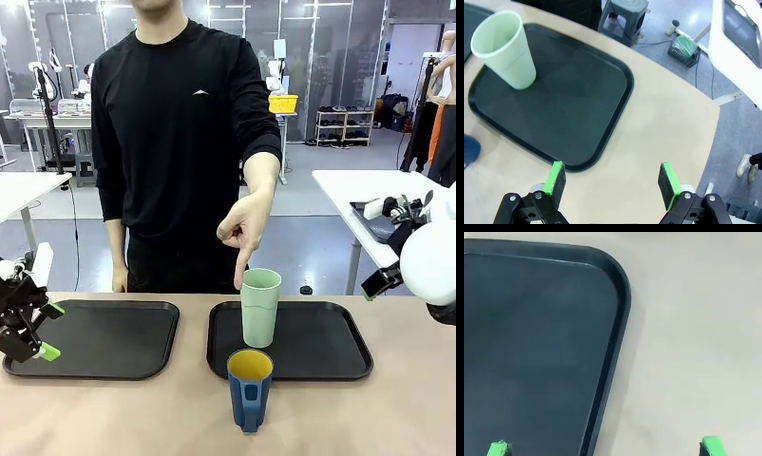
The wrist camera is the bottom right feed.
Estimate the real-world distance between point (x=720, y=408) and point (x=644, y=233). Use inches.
Estimated: 7.4 inches.
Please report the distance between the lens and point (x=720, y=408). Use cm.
About 27.6 centimetres.
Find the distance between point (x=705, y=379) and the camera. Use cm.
Its depth is about 28.5 centimetres.
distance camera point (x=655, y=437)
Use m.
Roughly 0.280 metres from the viewpoint.
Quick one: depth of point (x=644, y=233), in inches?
Around 13.0 inches.
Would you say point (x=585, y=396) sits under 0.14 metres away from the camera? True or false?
false
